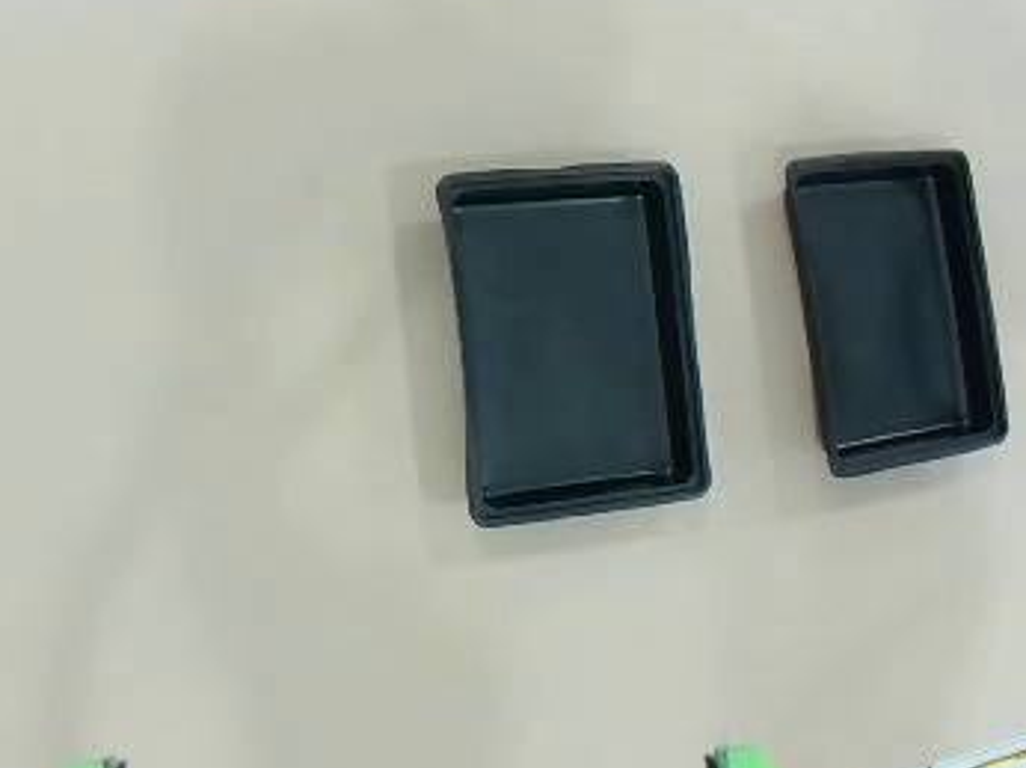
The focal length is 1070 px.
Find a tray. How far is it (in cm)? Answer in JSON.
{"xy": [567, 256], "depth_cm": 59.9}
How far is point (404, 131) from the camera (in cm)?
58.2
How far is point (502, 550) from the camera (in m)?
0.60
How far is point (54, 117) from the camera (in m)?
0.55
